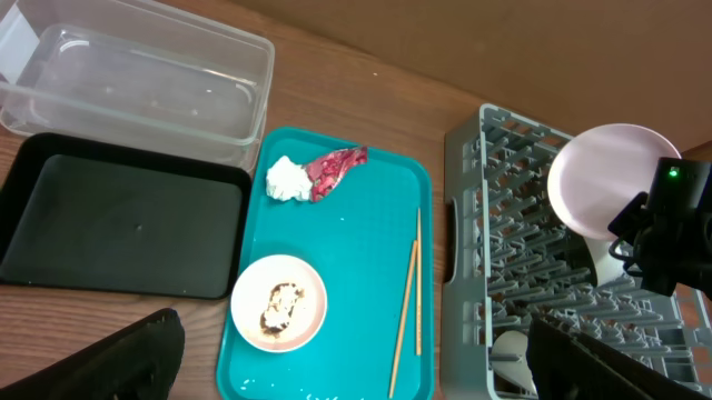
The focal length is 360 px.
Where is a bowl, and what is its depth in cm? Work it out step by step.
Position in the image: (278, 270)
Opposite edges: (278, 255), (278, 352)
Size in the image = 352 - 255 = 97 px
Physical size ≈ 12.3 cm
Distance = focal length × physical size / size in the image = 360 × 12.3 / 97 = 45.6 cm
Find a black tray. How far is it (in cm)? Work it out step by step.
Position in the image: (122, 216)
Opposite edges: (118, 290), (128, 147)
Size in the image = √((128 - 118)² + (290 - 147)²) = 143 px
Physical size ≈ 18.5 cm
Distance = focal length × physical size / size in the image = 360 × 18.5 / 143 = 46.6 cm
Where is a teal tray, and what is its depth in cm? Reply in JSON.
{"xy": [349, 232], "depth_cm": 57.6}
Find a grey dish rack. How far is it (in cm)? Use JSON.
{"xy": [515, 281], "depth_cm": 58.7}
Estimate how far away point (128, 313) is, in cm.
43.3
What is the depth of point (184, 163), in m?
0.498
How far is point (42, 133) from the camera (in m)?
0.442
